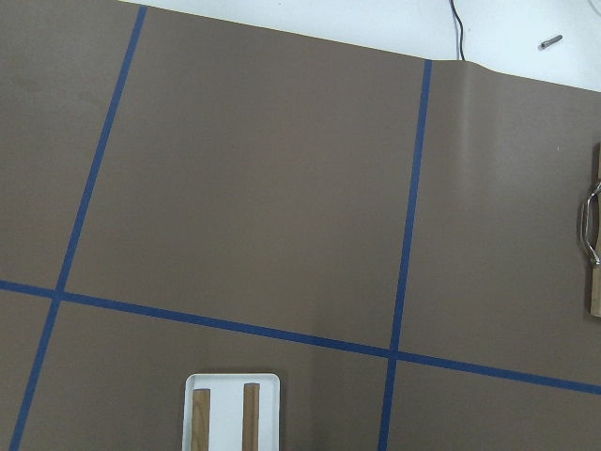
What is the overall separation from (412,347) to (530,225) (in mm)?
222

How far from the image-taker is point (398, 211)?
1.832ft

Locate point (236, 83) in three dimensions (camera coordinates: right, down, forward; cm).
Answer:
(-8.7, -19.4, 58.5)

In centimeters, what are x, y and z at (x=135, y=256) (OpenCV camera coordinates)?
(-20.0, 3.4, 52.9)

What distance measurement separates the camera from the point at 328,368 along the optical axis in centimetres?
51.2

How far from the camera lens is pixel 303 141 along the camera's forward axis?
57.2cm

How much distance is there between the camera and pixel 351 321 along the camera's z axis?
526mm

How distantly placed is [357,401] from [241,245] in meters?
0.229

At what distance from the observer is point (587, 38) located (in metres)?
0.762

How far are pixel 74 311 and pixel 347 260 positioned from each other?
0.330m

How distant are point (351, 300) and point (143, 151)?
0.323m

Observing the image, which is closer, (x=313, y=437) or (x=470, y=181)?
(x=313, y=437)

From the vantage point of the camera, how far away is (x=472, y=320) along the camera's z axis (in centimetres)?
53.3

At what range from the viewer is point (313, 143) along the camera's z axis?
572mm

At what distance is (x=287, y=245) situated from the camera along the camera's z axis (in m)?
0.541

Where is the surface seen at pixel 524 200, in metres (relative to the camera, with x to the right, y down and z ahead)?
(0.292, -0.036, 0.570)

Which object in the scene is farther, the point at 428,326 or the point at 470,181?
the point at 470,181

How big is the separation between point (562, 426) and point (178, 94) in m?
0.626

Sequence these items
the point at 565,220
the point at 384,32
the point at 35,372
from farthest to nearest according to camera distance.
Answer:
the point at 384,32 > the point at 565,220 > the point at 35,372

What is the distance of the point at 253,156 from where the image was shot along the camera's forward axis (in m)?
0.564

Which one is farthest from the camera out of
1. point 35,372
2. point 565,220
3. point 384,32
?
point 384,32

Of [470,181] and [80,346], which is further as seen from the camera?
[470,181]

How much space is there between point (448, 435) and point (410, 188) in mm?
299
